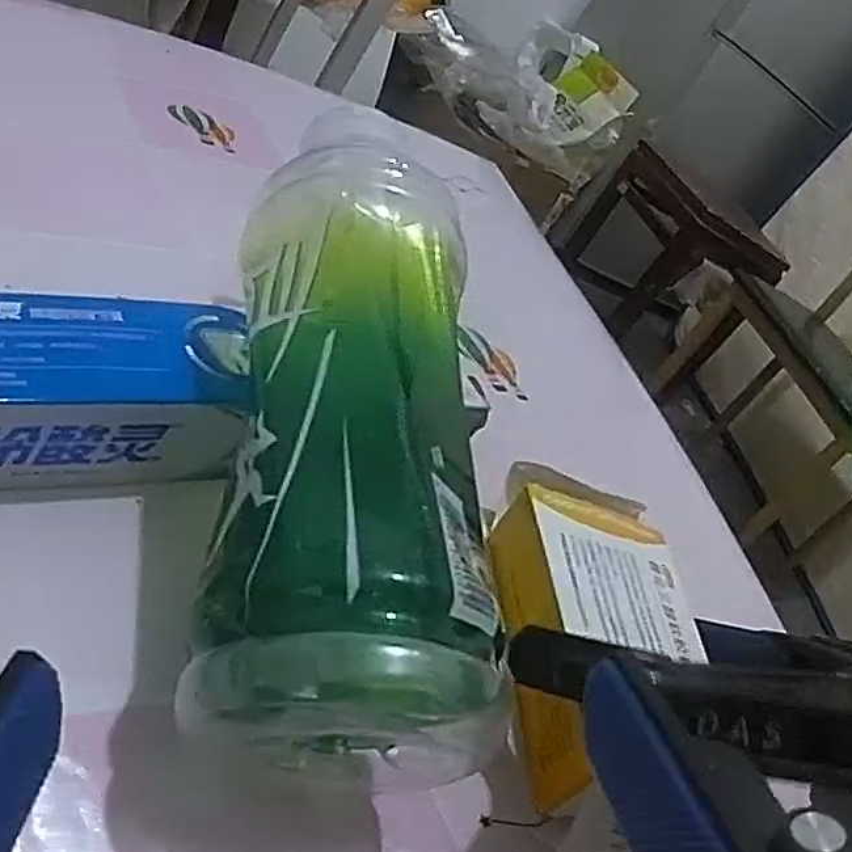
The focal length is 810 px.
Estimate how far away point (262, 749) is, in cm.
16.5
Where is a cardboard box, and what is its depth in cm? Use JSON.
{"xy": [17, 393], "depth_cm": 19.9}
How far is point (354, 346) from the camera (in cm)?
18.7
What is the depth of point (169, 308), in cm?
24.4
